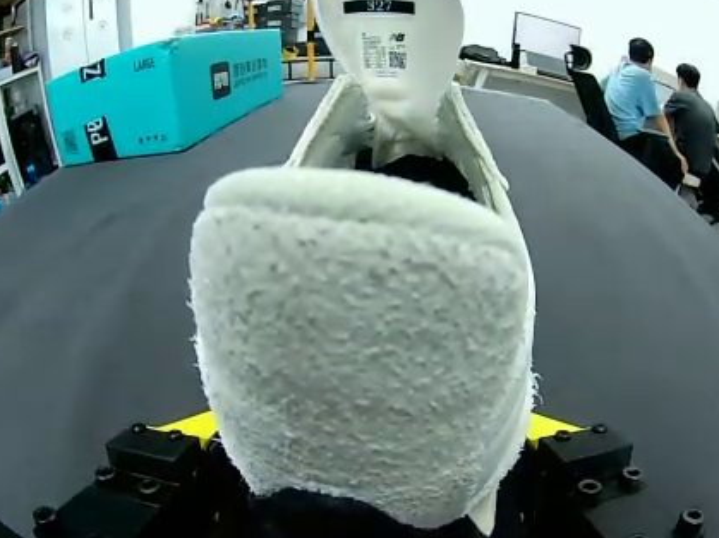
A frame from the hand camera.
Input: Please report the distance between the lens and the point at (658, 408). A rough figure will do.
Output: 5 inches from the camera.
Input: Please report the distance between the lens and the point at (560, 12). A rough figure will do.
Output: 85 inches from the camera.
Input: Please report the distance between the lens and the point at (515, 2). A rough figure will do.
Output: 87 inches from the camera.
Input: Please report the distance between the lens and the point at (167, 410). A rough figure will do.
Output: 5 inches from the camera.
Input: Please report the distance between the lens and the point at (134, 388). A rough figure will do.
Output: 6 inches from the camera.
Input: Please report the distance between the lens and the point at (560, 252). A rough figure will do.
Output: 9 inches from the camera.
